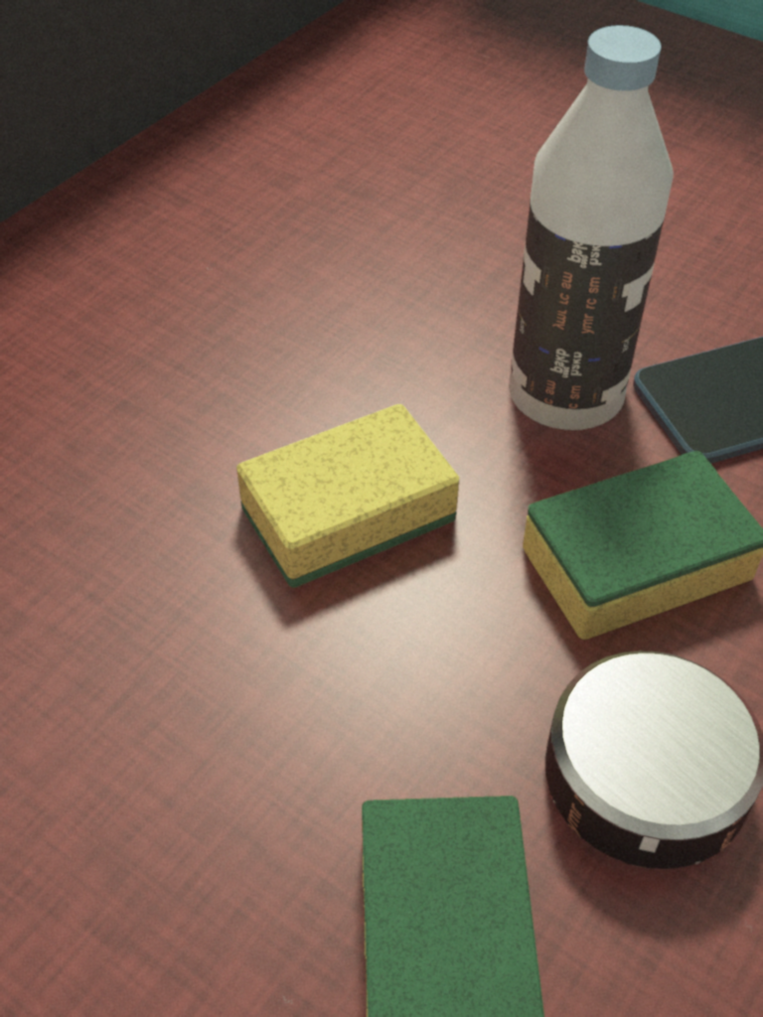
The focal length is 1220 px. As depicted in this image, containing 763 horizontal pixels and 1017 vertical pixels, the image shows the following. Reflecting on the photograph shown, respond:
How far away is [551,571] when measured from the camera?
1.840 ft

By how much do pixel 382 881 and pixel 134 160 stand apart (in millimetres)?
534

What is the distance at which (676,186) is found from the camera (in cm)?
78.6

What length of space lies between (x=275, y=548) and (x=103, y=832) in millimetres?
150

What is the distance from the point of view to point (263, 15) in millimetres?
873

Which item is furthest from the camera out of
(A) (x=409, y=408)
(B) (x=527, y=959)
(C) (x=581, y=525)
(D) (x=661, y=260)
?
(D) (x=661, y=260)

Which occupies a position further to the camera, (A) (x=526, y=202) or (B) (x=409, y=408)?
(A) (x=526, y=202)

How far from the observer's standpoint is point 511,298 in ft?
2.335

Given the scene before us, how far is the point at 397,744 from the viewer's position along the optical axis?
0.519m

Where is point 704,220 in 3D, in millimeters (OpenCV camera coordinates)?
(202, -180, 762)

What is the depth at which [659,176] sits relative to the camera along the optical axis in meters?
0.540

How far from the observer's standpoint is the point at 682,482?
576 mm

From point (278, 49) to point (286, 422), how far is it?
0.386 m

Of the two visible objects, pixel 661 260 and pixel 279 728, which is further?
pixel 661 260

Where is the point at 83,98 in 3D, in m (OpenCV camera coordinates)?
(-0.187, -0.258, 0.766)

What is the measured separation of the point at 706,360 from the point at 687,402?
1.46 inches

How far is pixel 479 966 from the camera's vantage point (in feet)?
1.403
